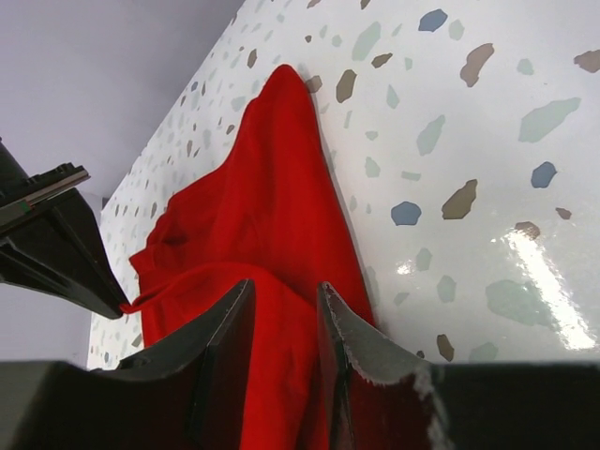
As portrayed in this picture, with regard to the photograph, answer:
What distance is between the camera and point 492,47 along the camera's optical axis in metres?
0.156

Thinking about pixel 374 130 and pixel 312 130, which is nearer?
pixel 374 130

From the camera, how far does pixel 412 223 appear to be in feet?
0.543

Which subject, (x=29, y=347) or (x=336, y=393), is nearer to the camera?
(x=336, y=393)

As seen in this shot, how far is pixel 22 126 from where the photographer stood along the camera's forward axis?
48.8 cm

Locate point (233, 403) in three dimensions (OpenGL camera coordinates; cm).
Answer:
(-2.0, -4.7, -9.8)

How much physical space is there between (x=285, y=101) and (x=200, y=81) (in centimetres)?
20.6

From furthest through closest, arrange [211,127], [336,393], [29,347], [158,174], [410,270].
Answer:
1. [29,347]
2. [158,174]
3. [211,127]
4. [410,270]
5. [336,393]

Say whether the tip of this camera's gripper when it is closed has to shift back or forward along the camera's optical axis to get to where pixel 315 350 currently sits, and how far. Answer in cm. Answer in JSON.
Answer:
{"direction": "forward", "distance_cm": 3.3}

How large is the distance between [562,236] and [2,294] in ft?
1.972

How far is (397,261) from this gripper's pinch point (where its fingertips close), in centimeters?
5.4

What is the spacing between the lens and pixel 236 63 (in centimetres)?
34.1

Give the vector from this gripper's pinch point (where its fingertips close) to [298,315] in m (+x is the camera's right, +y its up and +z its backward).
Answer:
(0.004, -0.021, -0.043)

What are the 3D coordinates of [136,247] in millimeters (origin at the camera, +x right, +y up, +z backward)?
(-201, -24, -430)

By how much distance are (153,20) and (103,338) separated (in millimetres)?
379

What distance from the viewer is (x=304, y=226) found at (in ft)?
0.670

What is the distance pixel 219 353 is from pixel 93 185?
2.090 feet

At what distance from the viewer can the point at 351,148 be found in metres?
0.205

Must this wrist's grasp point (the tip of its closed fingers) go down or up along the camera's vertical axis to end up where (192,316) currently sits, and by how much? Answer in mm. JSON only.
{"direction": "down", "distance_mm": 43}

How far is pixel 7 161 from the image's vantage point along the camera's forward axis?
0.740 ft

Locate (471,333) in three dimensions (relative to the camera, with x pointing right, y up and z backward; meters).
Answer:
(0.062, -0.040, -0.137)

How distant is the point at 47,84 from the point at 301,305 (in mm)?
458

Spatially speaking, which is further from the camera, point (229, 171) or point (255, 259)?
point (229, 171)

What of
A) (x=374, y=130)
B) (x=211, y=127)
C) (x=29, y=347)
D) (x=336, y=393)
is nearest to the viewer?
(x=336, y=393)

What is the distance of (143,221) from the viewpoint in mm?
431

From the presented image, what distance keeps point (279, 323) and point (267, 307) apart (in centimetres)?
1.2

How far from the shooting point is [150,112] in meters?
0.501
